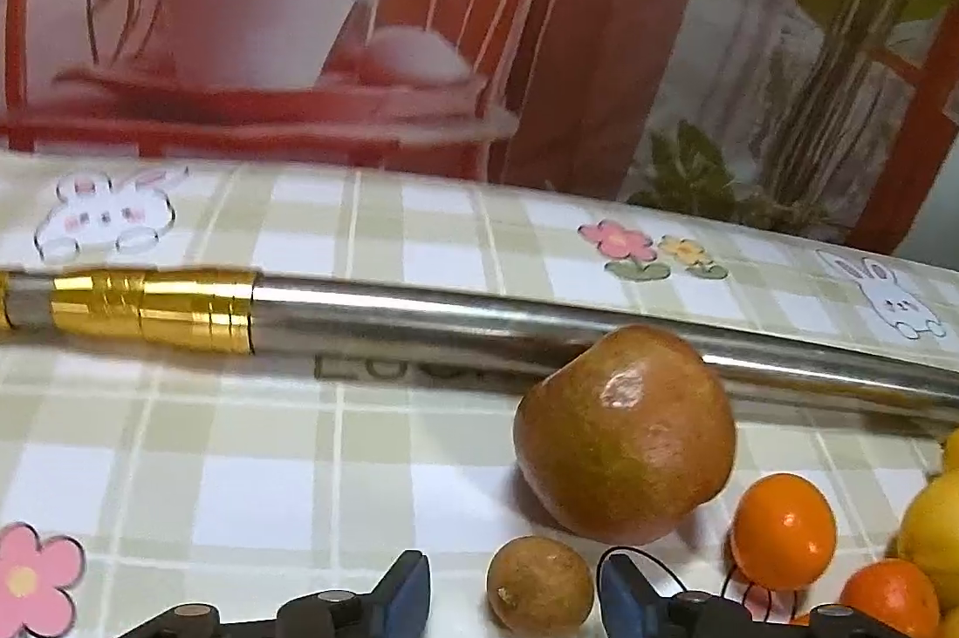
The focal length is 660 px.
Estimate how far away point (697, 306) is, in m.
0.308
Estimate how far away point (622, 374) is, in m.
0.171
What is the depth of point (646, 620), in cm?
10.6
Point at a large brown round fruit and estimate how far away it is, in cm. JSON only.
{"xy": [627, 436], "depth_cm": 16.7}
